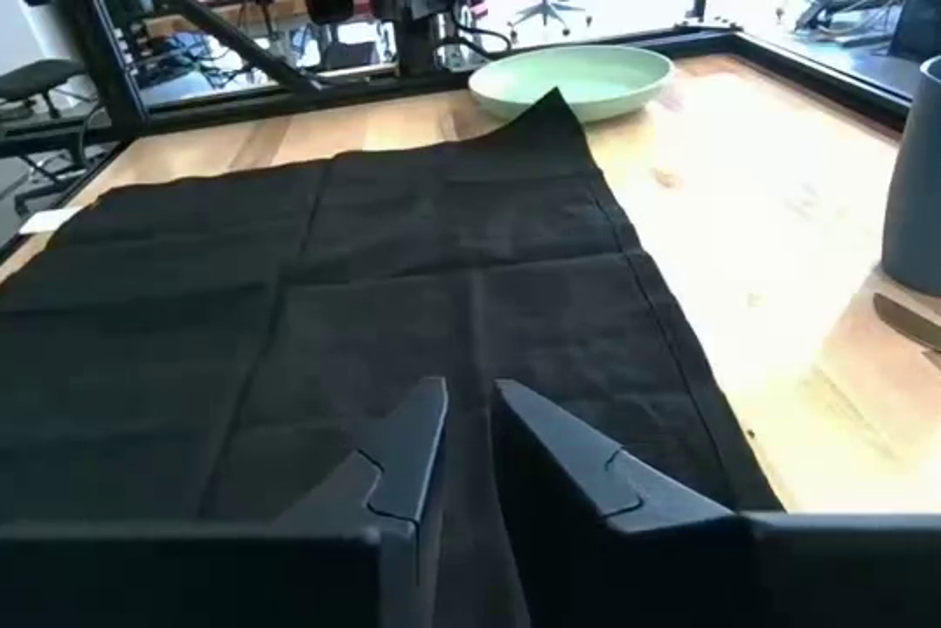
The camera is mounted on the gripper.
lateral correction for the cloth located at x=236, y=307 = Left
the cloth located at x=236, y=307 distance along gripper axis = 23.9 centimetres
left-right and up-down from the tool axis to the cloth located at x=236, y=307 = Left by 13.4 centimetres, down by 6.6 centimetres
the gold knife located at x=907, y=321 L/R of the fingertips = Right
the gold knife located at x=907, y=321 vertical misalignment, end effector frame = Down by 4.4 centimetres
